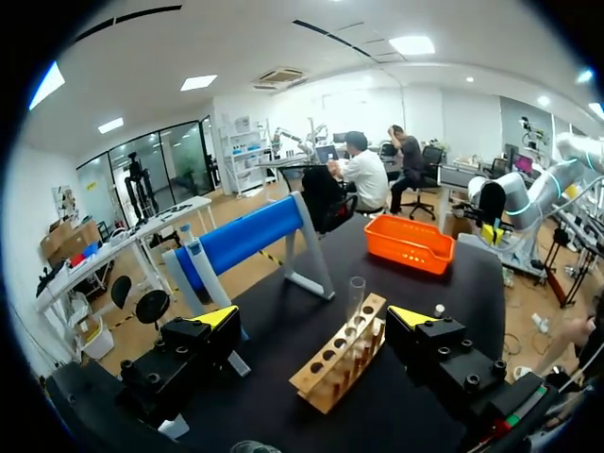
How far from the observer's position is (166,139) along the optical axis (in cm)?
384.5

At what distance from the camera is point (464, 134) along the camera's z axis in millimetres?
3224

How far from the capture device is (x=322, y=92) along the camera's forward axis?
472.1cm

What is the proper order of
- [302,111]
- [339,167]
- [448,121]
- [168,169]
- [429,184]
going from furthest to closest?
[302,111]
[168,169]
[448,121]
[429,184]
[339,167]

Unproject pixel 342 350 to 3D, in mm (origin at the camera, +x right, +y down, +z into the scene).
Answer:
(49, 187, 288)

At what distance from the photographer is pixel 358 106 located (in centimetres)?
464.7

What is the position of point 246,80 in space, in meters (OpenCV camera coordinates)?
(-1.341, -3.201, 3.027)

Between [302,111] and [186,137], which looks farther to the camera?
[302,111]

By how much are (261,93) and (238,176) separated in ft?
7.748

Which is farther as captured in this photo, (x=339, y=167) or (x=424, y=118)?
(x=424, y=118)

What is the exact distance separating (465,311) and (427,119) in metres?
5.096

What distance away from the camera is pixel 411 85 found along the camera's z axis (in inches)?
135.80

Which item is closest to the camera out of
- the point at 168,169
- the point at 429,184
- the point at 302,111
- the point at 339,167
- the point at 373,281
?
the point at 373,281

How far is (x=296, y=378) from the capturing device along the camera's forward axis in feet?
0.813

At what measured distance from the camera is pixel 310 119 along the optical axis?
282.2cm

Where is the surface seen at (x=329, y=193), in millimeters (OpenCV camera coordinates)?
(128, -308, 1425)

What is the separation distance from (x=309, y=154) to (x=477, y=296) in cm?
280.3

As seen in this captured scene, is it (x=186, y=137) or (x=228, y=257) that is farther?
(x=186, y=137)

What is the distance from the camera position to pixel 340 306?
0.480 metres

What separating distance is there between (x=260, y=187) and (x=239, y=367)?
477.6cm

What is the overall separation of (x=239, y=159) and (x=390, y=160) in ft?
11.157

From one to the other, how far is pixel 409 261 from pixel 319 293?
0.968 feet

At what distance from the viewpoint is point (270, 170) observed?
16.493ft
